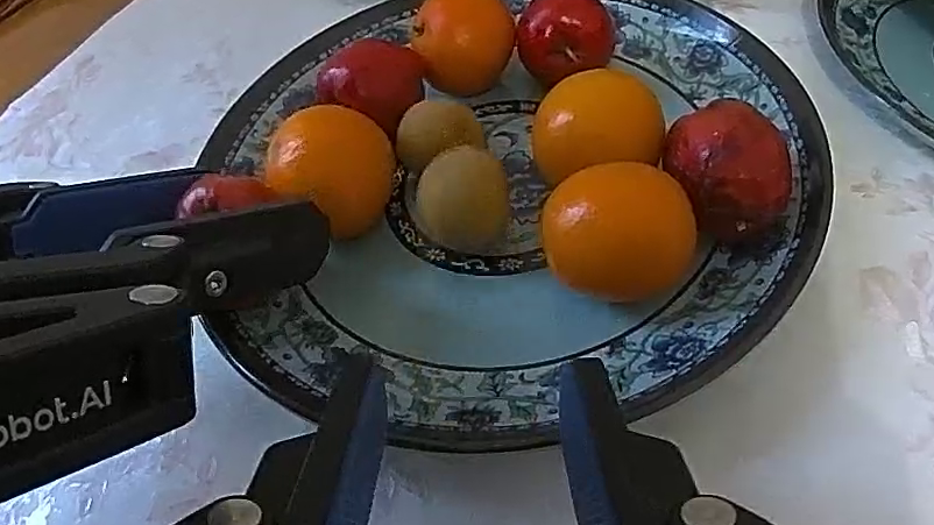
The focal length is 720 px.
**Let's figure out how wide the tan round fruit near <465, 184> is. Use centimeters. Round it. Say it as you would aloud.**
two centimetres

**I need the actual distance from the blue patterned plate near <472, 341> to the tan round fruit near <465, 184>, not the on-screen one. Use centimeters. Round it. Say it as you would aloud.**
four centimetres

